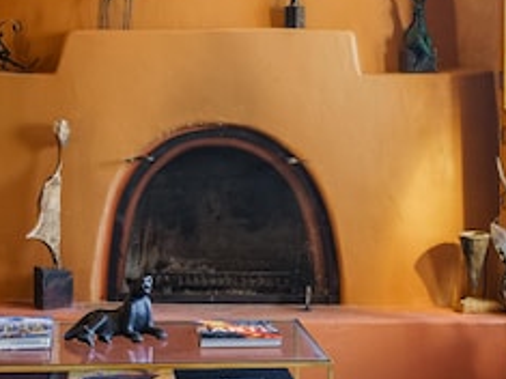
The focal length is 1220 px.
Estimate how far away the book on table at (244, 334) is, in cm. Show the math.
Opposite edges: (197, 333), (281, 333)
Real size ≈ 28.5 cm
Size in pixels = 281 − 197 = 84 px
Depth = focal length × real size ÷ size in pixels = 1220 × 28.5 ÷ 84 = 413.9 cm
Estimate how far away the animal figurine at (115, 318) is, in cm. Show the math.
Opposite edges: (64, 334), (165, 335)
Real size ≈ 35.0 cm
Size in pixels = √((165 − 64)² + (335 − 334)²) = 101 px
Depth = focal length × real size ÷ size in pixels = 1220 × 35.0 ÷ 101 = 422.8 cm
